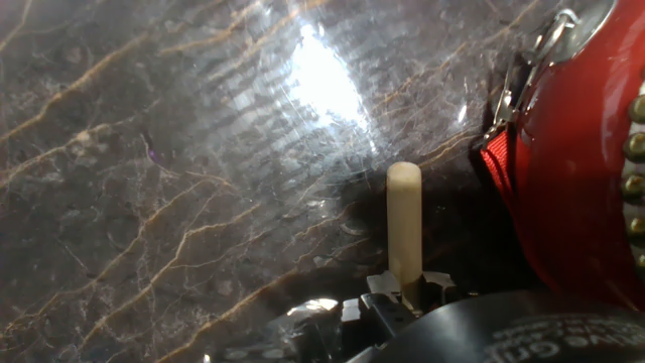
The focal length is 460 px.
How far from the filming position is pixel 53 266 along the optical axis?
0.828ft

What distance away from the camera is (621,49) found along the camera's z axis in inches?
5.92

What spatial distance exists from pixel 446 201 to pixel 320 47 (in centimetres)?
10.5

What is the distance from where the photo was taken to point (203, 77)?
241mm

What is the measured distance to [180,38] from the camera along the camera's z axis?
239mm

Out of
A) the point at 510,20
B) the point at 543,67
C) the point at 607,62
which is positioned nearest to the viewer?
the point at 607,62

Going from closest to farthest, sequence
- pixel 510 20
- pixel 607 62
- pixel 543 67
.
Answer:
pixel 607 62
pixel 543 67
pixel 510 20

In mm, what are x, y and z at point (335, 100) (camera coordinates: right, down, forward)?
(3, -44, 240)

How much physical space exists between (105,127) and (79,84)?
2.6 centimetres

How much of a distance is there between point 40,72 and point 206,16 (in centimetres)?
9.3

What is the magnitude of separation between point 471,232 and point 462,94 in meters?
0.074

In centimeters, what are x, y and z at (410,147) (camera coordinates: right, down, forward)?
(4.3, -2.0, 24.2)

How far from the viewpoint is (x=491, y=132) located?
0.216m

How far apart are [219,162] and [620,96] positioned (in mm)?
182

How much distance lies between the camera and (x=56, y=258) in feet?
0.827

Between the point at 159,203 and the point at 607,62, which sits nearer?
the point at 607,62

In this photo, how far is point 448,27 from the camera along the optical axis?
23.6 cm

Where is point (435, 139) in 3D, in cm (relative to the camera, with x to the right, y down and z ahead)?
(5.7, -2.4, 24.2)

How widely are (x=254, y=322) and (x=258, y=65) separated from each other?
14.0 cm

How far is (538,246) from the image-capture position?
0.672 ft

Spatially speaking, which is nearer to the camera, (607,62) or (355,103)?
(607,62)

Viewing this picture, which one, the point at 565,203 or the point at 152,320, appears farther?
the point at 152,320

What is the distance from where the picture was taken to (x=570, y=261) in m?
0.179
